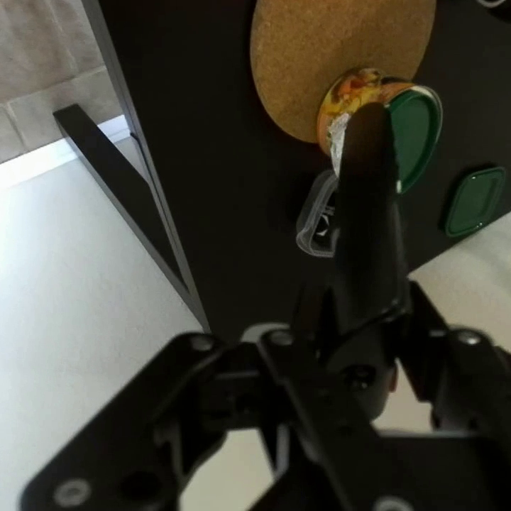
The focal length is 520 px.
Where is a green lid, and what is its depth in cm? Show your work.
Position in the image: (474, 203)
Edges: (461, 235), (488, 169)
Apparent size = sqrt((488 - 461)**2 + (235 - 169)**2) = 71 px
True size ~ 9.0 cm
Depth = focal length * true size / apparent size = 520 * 9.0 / 71 = 65.9 cm
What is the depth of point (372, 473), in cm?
7.6
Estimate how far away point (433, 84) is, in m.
0.505
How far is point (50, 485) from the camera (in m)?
0.080
